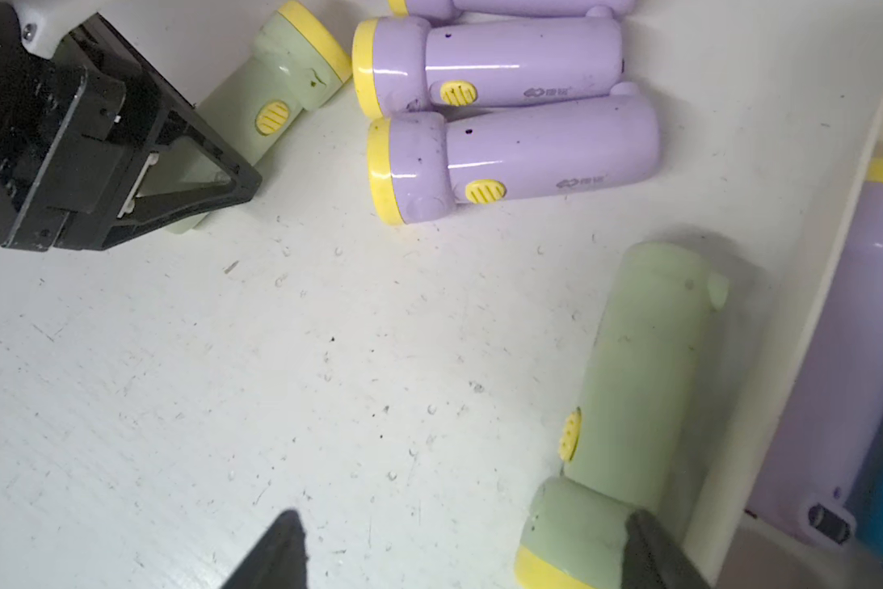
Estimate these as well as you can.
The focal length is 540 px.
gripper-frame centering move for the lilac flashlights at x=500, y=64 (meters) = right 0.014, up 0.041
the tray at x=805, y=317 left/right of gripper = right
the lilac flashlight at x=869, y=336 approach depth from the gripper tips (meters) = 0.081
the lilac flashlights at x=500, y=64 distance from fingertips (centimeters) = 19.0
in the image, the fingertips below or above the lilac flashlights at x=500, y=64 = below
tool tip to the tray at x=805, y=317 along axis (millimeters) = 60
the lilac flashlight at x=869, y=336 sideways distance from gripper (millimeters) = right 130
